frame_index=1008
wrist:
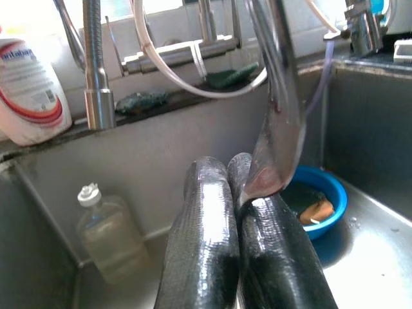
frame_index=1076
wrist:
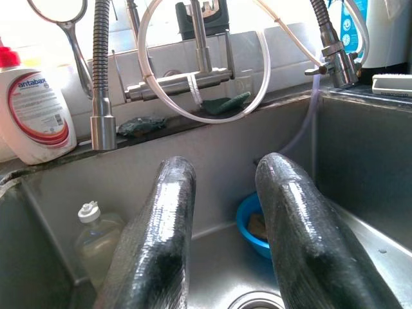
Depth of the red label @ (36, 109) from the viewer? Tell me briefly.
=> Close to 351 millimeters.
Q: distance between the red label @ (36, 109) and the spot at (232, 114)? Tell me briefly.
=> Best guess: 288 millimeters.
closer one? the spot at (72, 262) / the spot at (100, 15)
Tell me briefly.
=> The spot at (100, 15) is in front.
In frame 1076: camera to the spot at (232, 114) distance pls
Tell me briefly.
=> 427 millimeters, roughly.
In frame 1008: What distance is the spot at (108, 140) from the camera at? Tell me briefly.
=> About 366 millimeters.
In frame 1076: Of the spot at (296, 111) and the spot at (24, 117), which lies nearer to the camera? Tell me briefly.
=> The closer one is the spot at (24, 117).
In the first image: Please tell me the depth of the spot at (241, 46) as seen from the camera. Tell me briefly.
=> I'd estimate 397 millimeters.
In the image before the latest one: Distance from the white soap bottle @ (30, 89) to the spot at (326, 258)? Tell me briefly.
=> Straight line: 460 millimeters.
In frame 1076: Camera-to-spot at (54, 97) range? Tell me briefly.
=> Approximately 370 millimeters.
